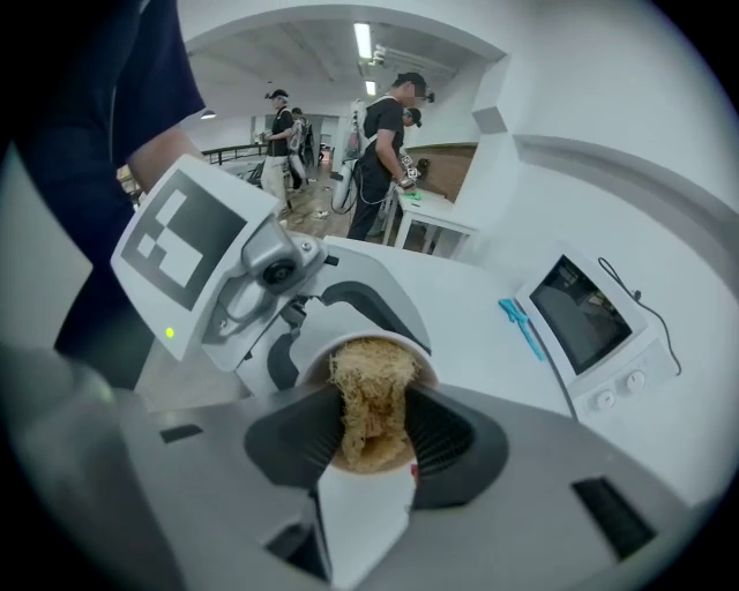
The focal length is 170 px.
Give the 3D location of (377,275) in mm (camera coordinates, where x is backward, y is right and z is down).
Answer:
(-119, 1, -12)

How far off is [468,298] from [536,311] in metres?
0.211

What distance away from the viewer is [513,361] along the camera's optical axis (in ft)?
1.022

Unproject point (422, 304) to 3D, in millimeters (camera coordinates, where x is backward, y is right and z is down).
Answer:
(-390, 106, 27)

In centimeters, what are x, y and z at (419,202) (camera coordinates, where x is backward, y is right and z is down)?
(-116.1, 32.0, -65.2)

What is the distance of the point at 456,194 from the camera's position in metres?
1.792

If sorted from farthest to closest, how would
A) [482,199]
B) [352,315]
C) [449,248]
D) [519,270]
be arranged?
1. [449,248]
2. [482,199]
3. [519,270]
4. [352,315]

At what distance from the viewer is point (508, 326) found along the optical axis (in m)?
0.393

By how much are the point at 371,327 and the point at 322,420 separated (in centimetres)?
23.9

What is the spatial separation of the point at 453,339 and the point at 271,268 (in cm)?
34.8

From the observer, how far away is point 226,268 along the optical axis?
0.068 metres

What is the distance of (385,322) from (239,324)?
0.322 feet

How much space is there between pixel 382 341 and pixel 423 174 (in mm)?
3650

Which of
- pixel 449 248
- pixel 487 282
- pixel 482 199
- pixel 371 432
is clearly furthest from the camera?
pixel 449 248

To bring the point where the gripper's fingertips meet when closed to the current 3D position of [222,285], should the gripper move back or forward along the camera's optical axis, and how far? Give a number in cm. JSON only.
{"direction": "back", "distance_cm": 3.6}

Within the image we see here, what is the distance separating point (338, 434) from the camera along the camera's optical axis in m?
0.094

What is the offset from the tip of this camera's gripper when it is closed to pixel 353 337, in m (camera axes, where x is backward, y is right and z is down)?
(-0.004, -0.007, -0.023)

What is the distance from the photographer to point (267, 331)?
9.9 cm

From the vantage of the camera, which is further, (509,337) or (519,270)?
(519,270)

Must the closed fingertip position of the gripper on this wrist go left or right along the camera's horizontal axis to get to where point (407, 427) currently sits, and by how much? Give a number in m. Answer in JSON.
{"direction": "right", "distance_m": 0.028}

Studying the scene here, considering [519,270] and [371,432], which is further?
[519,270]

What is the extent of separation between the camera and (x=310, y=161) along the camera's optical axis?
3.614 meters

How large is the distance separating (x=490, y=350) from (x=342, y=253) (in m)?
0.375

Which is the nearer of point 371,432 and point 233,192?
point 233,192

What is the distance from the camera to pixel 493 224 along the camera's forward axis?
46.36 inches

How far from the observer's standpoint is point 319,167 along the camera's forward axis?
13.660 ft

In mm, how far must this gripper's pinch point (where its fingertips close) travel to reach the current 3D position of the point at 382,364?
14
